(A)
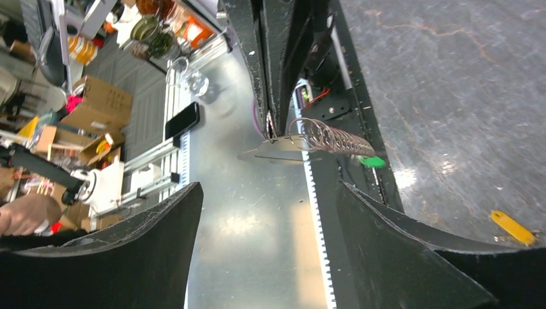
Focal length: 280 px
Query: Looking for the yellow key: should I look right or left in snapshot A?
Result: right
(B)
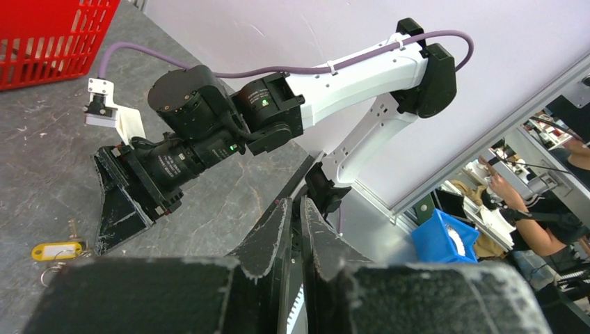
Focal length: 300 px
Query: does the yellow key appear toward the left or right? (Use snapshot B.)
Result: left
